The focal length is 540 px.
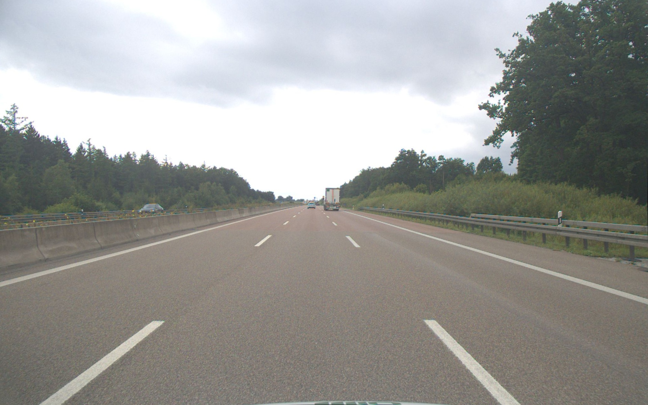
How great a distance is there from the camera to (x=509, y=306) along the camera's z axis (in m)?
8.16

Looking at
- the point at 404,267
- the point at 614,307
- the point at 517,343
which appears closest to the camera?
the point at 517,343

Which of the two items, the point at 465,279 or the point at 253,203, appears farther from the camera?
the point at 253,203

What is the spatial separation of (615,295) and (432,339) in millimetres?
4762

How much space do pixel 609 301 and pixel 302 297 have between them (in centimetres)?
492

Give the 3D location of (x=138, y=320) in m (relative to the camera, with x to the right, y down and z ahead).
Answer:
(-2.50, 1.51, 7.13)

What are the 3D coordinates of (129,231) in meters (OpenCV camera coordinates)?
(-7.27, 1.12, 19.85)

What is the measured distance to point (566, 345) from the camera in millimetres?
6011

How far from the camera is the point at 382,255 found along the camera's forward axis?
51.8ft

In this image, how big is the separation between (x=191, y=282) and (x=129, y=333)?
414 centimetres

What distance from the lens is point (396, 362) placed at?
209 inches

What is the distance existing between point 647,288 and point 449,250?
7.91 metres

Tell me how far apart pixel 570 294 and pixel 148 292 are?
719cm

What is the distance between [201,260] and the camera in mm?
14244

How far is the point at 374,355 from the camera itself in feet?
18.1

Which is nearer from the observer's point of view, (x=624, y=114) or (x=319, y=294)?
(x=319, y=294)

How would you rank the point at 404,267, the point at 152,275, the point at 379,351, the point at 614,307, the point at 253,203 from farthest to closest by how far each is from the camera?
the point at 253,203 → the point at 404,267 → the point at 152,275 → the point at 614,307 → the point at 379,351

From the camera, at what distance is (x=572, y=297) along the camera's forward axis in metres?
9.06

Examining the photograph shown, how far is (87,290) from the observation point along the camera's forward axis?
9311 millimetres

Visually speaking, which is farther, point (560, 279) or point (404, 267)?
point (404, 267)

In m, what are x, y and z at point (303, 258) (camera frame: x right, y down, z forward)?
(-0.71, 1.54, 14.81)

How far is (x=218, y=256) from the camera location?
15.1m

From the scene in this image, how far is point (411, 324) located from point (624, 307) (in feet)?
12.0
